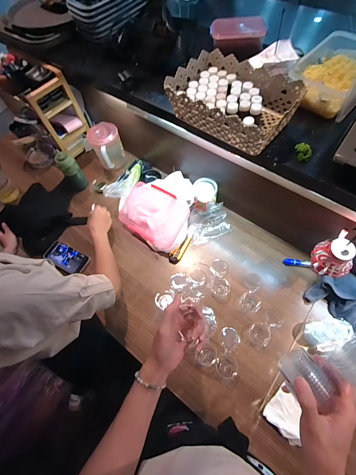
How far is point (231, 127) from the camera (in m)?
0.56
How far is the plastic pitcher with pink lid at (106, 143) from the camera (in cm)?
98.0
